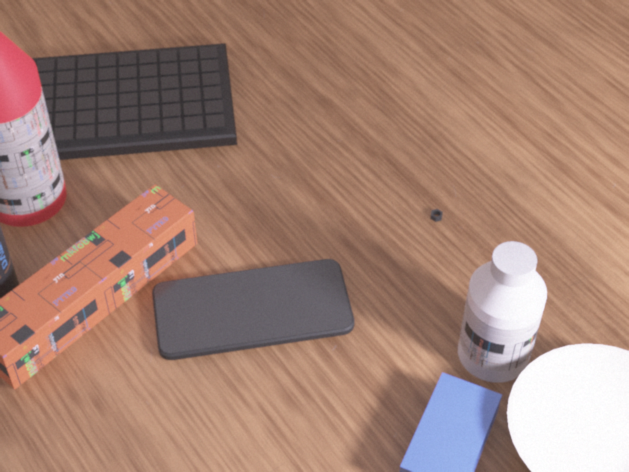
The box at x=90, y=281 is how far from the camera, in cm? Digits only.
81.5
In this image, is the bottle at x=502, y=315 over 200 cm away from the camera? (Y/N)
N.
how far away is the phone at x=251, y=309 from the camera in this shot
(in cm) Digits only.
84.0
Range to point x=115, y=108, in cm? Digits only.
98.0
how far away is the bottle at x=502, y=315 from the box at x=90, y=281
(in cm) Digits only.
30.5
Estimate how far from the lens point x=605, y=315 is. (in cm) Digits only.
84.8
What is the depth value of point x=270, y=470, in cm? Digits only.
75.8
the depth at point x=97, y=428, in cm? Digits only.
78.0
